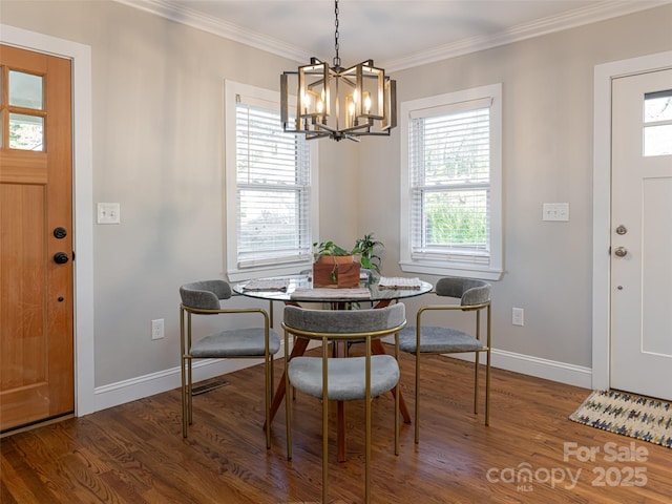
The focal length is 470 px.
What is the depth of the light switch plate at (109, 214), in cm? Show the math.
Endpoints: (96, 213), (120, 213)
Physical size ≈ 14.0 cm
Size in pixels = 120 - 96 = 24 px
Distance = focal length × physical size / size in pixels = 470 × 14.0 / 24 = 274.2 cm
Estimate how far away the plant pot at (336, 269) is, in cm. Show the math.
Endpoints: (312, 271), (360, 271)
Physical size ≈ 26.1 cm
Size in pixels = 360 - 312 = 48 px
Distance = focal length × physical size / size in pixels = 470 × 26.1 / 48 = 255.6 cm
